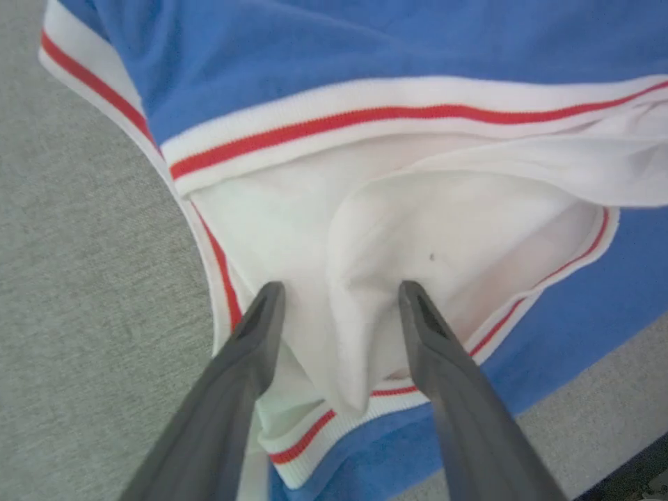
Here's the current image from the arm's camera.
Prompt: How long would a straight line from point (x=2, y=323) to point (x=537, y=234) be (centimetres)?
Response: 18.2 centimetres

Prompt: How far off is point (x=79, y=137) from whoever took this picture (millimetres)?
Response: 132 millimetres

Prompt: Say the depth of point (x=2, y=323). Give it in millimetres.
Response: 118 millimetres

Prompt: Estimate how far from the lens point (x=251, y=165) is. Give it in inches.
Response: 4.0 inches

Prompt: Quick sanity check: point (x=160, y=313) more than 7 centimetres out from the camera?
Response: Yes

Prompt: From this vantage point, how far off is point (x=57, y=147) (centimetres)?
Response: 13.1 centimetres

